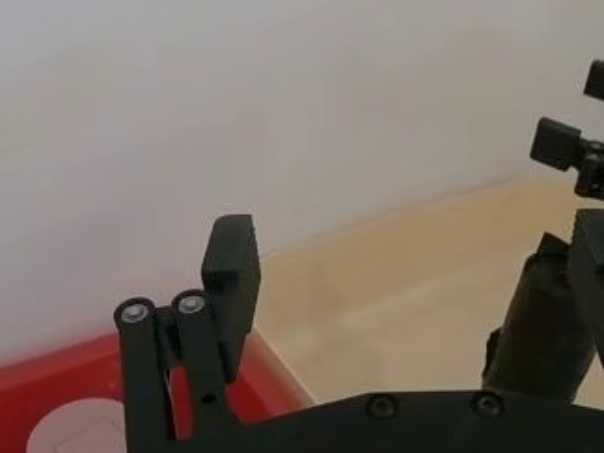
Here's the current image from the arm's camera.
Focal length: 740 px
[request] How long would a straight line from point 129,129 to point 178,51 be in mm? Answer in JSON.
[reply] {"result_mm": 47}
[request] Less than 1000 mm between the lens and point 405,36? Answer in JSON.
[reply] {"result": true}
[request] Does point 178,51 or point 356,8 sit farther from the camera? Answer in JSON.
[reply] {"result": "point 356,8"}
[request] What's the camera depth reading for point 110,151 in mm? Answer in JSON.
[reply] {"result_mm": 387}
[request] How far off is point 537,64 from point 356,8 in mm? Answer in JSON.
[reply] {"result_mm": 210}
[request] What margin of depth does point 537,64 have over point 66,306 in mm? Answer in JSON.
[reply] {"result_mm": 164}
[request] At what distance from the camera does point 129,129 appear in mm? Answer in JSON.
[reply] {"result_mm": 388}
